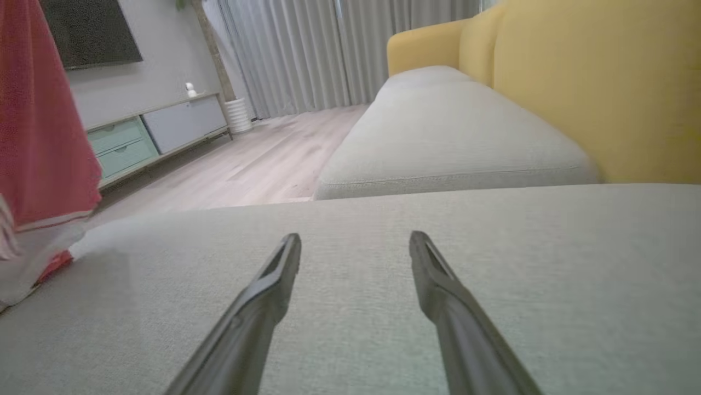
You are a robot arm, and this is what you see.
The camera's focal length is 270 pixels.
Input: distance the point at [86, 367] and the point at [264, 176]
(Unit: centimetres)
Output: Around 159.3 centimetres.
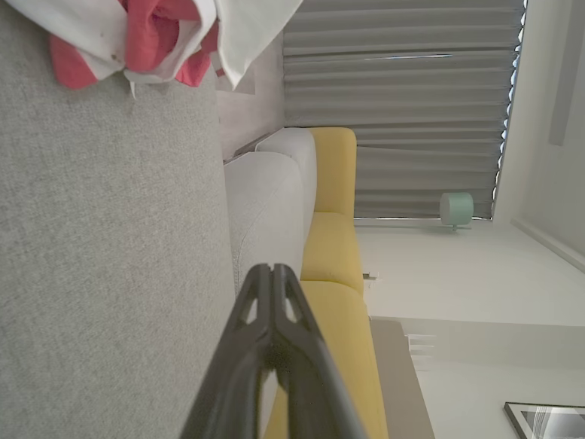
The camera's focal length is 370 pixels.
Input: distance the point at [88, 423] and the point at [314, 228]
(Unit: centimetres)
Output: Around 237.6 centimetres.
